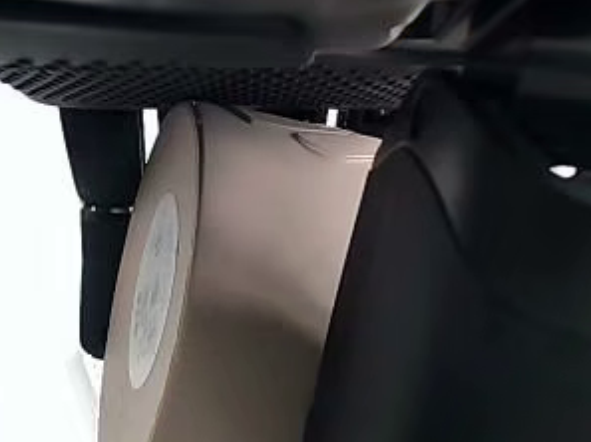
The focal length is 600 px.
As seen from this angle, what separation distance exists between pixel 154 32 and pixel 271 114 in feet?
0.165

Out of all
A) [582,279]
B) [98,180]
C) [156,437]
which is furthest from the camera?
[98,180]

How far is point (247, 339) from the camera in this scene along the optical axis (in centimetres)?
8.0

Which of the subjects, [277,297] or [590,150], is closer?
[590,150]

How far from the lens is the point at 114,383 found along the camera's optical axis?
11.2 centimetres

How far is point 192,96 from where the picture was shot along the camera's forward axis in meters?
0.097

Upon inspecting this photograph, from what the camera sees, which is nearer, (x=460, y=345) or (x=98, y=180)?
(x=460, y=345)

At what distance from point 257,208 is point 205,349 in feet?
0.067

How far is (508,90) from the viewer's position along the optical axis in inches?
2.28

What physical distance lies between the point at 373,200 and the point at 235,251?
0.068 ft

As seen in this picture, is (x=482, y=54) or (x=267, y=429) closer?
(x=482, y=54)

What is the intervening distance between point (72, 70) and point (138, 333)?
45mm

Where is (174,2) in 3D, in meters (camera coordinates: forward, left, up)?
(0.049, 0.010, 0.018)

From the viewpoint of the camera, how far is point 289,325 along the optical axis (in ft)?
0.264

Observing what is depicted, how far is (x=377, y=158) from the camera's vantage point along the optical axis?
7.5 centimetres

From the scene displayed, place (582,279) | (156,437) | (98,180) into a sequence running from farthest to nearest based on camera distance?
(98,180)
(156,437)
(582,279)

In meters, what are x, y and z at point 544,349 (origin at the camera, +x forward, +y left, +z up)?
(0.055, -0.022, -0.011)

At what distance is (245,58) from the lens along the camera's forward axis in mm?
61

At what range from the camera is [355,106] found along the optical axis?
105 mm

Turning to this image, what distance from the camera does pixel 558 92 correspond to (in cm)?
5.7

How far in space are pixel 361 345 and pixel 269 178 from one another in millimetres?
29

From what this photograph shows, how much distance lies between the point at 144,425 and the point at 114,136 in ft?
0.222

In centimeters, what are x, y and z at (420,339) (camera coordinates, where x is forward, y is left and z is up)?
(6.1, -1.2, -1.2)
